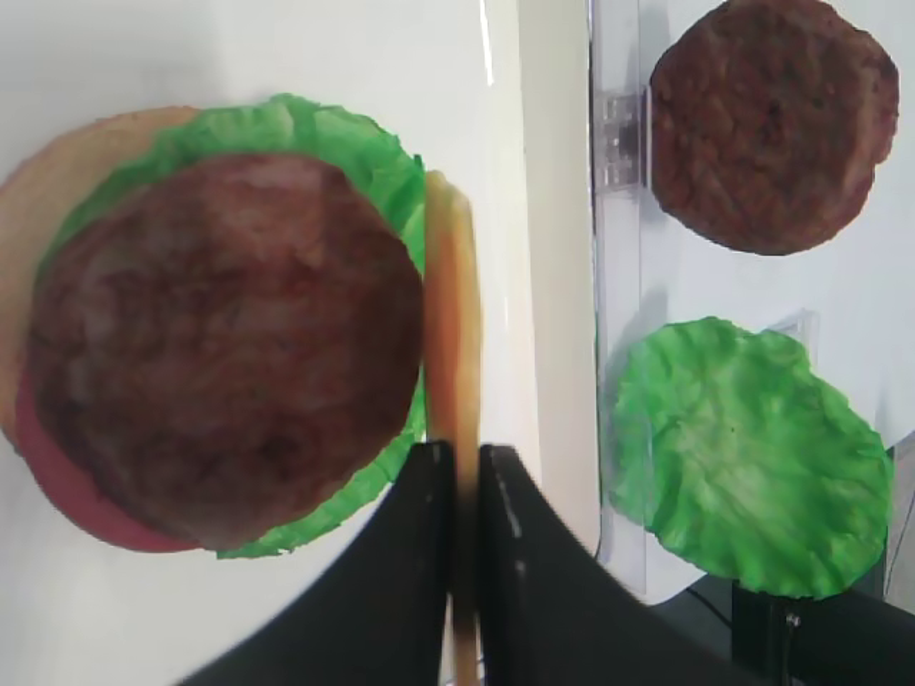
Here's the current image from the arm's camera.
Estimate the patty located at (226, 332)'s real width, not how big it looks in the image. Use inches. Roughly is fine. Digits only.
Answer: 3
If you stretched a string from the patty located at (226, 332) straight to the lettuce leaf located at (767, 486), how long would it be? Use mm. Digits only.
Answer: 220
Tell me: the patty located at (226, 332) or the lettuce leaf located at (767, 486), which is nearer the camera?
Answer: patty
